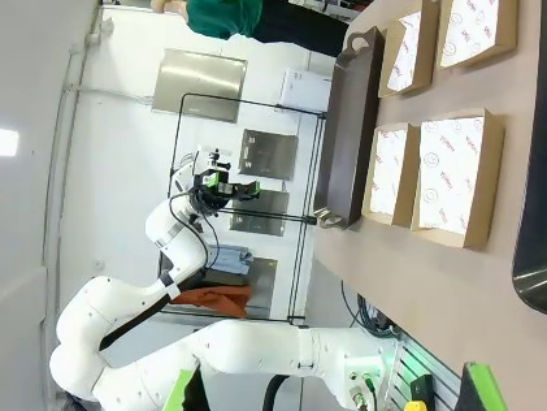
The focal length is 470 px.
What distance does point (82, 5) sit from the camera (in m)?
3.978

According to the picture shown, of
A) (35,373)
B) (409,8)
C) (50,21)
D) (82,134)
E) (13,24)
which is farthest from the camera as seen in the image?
(82,134)

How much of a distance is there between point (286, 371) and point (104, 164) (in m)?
3.913

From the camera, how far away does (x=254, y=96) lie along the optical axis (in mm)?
4518

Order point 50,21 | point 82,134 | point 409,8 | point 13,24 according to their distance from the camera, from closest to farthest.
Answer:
point 409,8 → point 13,24 → point 50,21 → point 82,134

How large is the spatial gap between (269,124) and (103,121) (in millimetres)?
1631

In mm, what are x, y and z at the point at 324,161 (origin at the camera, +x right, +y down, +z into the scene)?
(122, -106, 1140)

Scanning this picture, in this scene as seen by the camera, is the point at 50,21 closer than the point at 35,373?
Yes

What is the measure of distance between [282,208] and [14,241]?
248.9 cm

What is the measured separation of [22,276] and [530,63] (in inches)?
154.82

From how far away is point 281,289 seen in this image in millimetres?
4630

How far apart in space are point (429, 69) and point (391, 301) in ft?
1.104

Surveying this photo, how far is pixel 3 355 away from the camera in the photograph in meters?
3.130

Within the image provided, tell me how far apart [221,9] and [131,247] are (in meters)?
2.567

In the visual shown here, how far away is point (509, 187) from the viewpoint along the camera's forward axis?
41.8 centimetres

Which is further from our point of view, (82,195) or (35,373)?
(82,195)

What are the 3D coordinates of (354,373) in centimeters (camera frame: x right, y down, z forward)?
(16.8, 35.8, 95.0)

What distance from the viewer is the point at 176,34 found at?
441.1cm

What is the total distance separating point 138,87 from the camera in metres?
4.404

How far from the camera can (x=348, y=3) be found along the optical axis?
3039 mm

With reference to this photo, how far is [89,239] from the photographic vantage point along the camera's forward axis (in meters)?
4.403

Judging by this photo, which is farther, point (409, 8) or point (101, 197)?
point (101, 197)

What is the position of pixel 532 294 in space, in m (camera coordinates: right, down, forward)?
(0.204, 0.068, 0.329)
